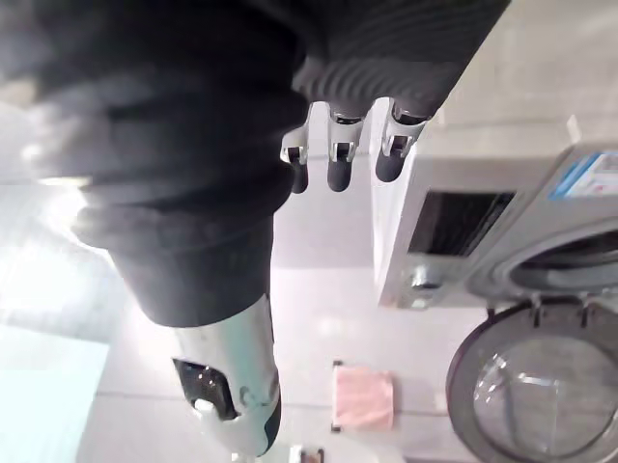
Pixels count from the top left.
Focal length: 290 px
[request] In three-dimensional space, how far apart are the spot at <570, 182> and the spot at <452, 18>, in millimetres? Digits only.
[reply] 300
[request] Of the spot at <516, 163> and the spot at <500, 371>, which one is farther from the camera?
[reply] spot at <500, 371>
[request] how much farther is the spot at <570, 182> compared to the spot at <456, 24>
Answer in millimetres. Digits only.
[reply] 205
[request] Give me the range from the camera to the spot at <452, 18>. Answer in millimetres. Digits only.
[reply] 62
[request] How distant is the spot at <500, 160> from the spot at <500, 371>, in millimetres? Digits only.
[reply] 563
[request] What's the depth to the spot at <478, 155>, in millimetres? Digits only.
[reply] 270
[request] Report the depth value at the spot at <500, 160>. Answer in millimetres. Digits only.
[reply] 266
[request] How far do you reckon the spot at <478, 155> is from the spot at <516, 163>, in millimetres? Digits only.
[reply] 33
